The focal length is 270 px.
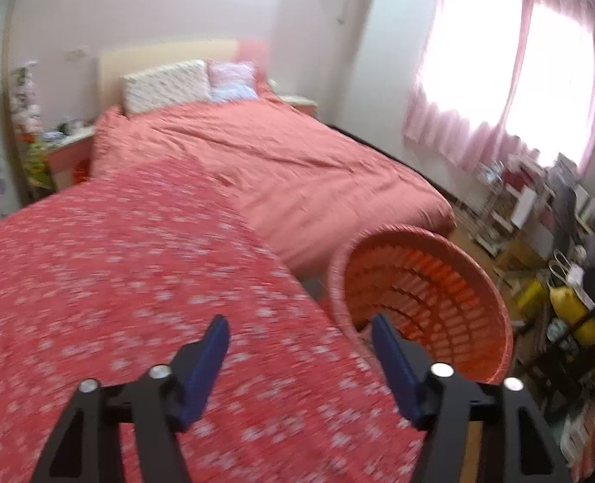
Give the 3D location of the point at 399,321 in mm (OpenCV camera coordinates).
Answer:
(202, 155, 477)

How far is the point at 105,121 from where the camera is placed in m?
1.25

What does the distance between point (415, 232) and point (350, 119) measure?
2860 millimetres

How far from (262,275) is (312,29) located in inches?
111.88

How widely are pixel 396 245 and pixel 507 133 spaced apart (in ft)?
6.71

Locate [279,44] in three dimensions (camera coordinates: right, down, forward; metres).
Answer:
(-0.182, -1.881, 2.008)

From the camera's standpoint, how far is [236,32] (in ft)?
5.60

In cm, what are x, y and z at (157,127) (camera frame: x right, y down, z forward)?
(-81.1, -66.9, 127.6)

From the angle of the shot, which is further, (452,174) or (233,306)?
(452,174)

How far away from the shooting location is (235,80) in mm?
1827

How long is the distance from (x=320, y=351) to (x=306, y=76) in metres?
2.88

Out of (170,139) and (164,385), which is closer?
(164,385)

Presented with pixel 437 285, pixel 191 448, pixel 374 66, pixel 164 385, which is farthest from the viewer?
pixel 374 66

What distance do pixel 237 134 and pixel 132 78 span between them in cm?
105.1

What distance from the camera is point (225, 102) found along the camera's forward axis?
175.5 cm

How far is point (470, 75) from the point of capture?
154.9 centimetres

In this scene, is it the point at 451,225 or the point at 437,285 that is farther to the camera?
the point at 451,225

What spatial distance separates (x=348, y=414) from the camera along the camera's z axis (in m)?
0.17

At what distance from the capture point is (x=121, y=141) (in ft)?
3.56

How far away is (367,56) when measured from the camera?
2.32 meters

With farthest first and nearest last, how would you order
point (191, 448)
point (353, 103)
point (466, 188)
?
point (353, 103)
point (466, 188)
point (191, 448)

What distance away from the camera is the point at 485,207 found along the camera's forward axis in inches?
70.56

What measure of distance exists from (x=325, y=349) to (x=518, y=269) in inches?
73.69
